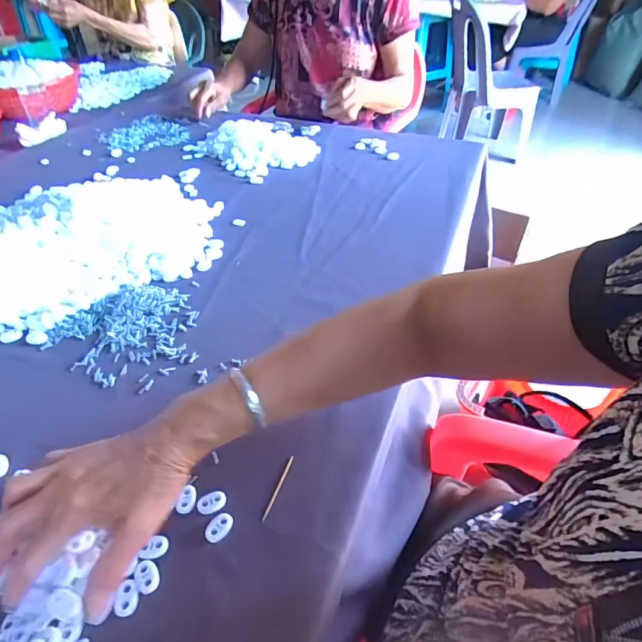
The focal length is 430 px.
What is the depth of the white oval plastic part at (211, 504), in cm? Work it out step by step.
Endpoints: (197, 510), (226, 496)
Physical size ≈ 2.6 cm
Apparent size = √((226 - 197)² + (510 - 496)²) = 32 px
Distance = focal length × physical size / apparent size = 430 × 2.6 / 32 = 34.9 cm
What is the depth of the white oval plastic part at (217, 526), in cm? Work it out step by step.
Endpoints: (231, 515), (206, 540)
Physical size ≈ 2.7 cm
Apparent size = √((231 - 206)² + (540 - 515)²) = 35 px
Distance = focal length × physical size / apparent size = 430 × 2.7 / 35 = 33.2 cm
